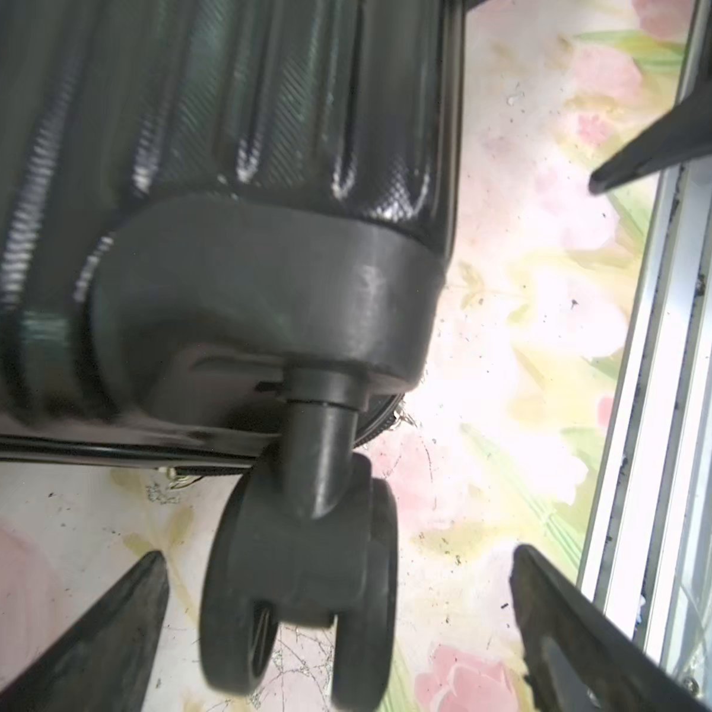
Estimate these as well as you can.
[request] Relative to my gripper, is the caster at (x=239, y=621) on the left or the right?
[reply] Left, I think.
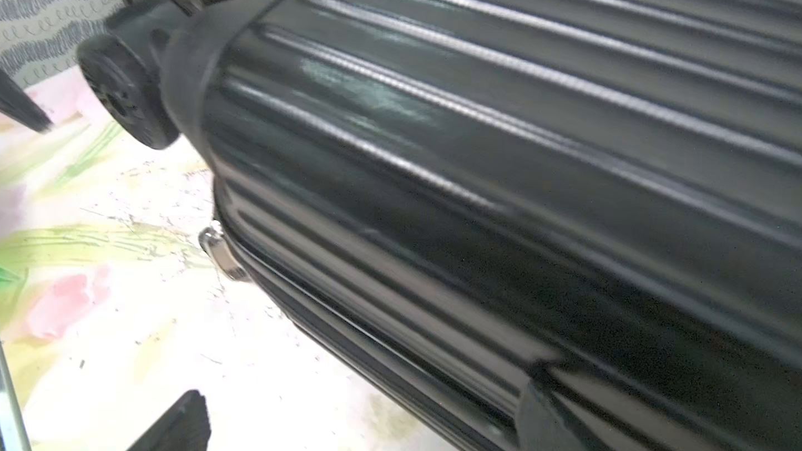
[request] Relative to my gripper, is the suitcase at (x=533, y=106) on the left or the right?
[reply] Right, I think.
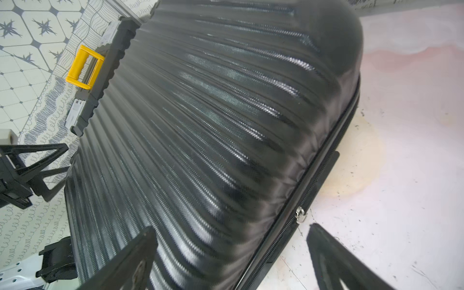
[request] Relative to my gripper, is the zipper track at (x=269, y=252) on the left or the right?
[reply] Right, I think.
